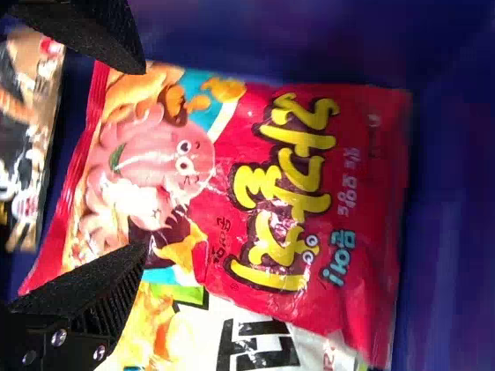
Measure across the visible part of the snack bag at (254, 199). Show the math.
Real size: about 22.1 cm
Opposite edges: (73, 160), (398, 230)
Apparent size = sqrt((398 - 73)^2 + (230 - 160)^2) = 332 px
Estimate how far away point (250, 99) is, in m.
0.220
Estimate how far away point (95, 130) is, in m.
0.229
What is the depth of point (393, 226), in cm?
22.8
